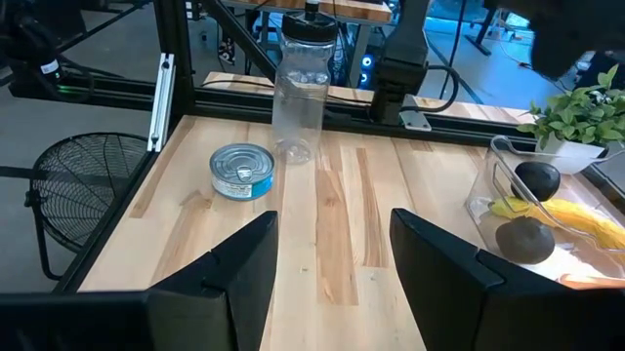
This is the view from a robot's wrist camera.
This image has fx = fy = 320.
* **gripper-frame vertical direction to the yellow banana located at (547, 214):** down
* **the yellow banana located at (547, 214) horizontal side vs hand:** right
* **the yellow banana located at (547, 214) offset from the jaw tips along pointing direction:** 0.203 m
